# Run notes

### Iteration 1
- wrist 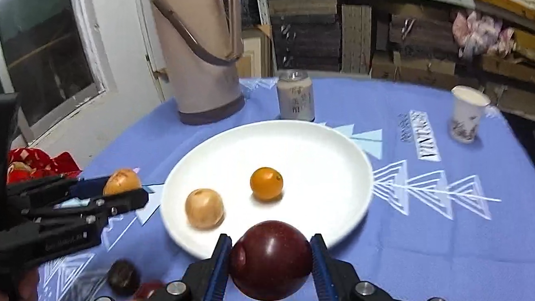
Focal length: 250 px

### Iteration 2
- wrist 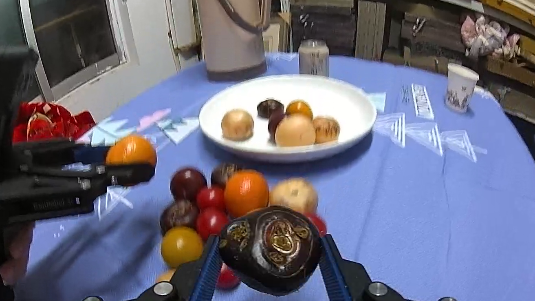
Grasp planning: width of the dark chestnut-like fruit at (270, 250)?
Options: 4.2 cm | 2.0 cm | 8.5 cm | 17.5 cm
4.2 cm
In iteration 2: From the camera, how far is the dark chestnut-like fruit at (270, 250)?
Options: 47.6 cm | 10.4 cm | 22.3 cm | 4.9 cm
10.4 cm
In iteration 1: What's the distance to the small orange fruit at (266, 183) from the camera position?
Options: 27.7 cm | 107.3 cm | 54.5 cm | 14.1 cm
27.7 cm
